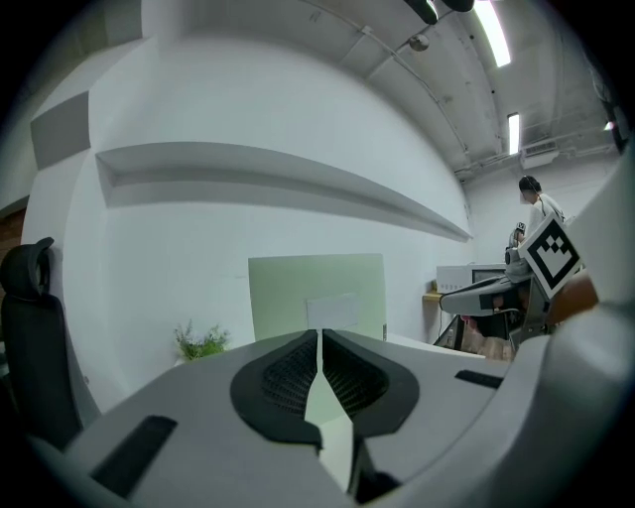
**Give me the depth of point <347, 355>. (Unit: mm)**
71 millimetres

**Does point <422, 131> or point <205, 133> sit farther from the camera?**
point <422, 131>

**Estimate the distance from the camera to point <401, 223>. (Unit: mm)**
1119 millimetres

**In this image, which is closer: point <372, 249> or point <193, 228>?**
point <193, 228>

**Report the depth value at point <336, 200>. (Unit: mm)**
795 millimetres

